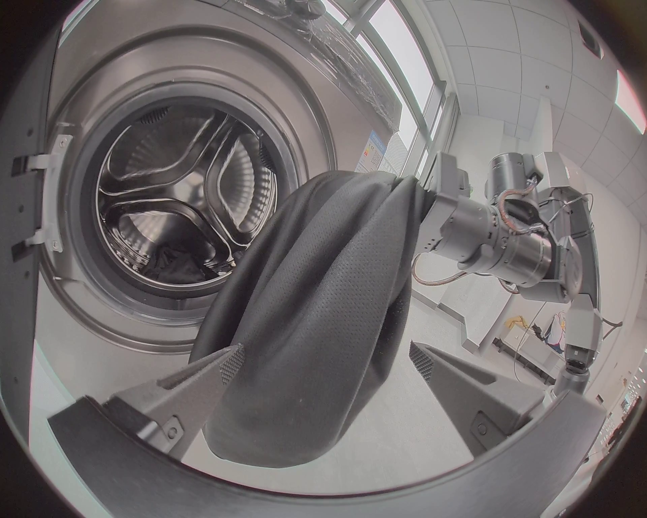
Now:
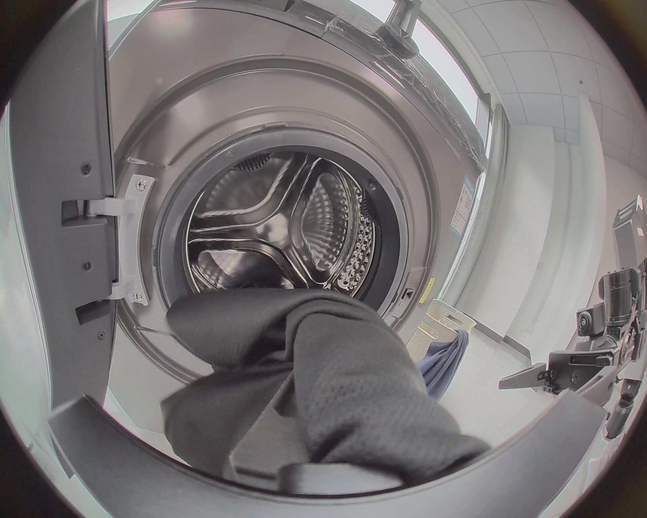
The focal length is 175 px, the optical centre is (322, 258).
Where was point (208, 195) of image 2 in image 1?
[127, 157]
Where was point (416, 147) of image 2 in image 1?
[308, 97]
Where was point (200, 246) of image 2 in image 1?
[120, 210]
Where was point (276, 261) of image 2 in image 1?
[195, 222]
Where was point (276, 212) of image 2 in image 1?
[191, 171]
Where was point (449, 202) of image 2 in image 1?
[349, 154]
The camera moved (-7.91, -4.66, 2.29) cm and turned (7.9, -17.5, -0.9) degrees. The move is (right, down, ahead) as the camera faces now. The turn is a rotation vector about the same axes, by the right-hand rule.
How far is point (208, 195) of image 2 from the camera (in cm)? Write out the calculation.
Same point in image 1: (127, 157)
Lens distortion: too large to triangulate
Depth by eye ≈ 36.0 cm
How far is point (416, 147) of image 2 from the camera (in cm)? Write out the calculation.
Same point in image 1: (308, 97)
Lens distortion: too large to triangulate
Depth by eye ≈ 19.1 cm
